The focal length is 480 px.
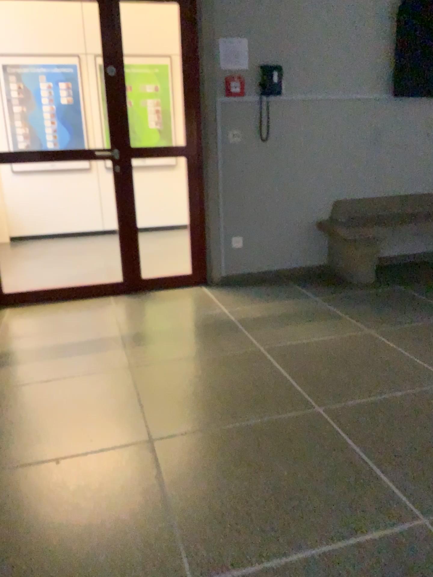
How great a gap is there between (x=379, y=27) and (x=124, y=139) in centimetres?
218

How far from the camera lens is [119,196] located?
3631mm

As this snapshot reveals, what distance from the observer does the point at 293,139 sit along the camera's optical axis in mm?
3838

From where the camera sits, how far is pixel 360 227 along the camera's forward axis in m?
3.69

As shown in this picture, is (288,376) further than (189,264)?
No

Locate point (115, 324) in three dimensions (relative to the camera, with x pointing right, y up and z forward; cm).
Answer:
(-64, -27, 307)

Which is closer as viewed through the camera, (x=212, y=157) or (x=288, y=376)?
(x=288, y=376)

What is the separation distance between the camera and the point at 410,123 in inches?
161

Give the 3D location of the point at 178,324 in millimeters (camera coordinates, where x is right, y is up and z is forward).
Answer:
(-235, -267, 3045)

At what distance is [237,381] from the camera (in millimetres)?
2318

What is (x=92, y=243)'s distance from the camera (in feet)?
12.3

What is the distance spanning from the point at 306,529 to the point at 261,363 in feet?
3.66

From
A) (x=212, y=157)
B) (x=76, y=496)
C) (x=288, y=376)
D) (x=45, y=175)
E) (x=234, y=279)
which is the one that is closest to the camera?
(x=76, y=496)

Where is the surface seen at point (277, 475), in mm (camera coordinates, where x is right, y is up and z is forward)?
(212, -663, 1662)

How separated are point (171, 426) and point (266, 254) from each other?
2.31m

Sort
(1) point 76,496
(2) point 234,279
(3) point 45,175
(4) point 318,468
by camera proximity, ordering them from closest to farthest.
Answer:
(1) point 76,496, (4) point 318,468, (3) point 45,175, (2) point 234,279

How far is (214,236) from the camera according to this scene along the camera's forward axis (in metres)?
3.89

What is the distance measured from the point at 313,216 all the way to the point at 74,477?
2.99 m

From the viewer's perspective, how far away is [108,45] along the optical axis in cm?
337

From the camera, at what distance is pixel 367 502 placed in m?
1.53

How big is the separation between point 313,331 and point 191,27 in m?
2.33

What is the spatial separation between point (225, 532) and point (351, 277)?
106 inches
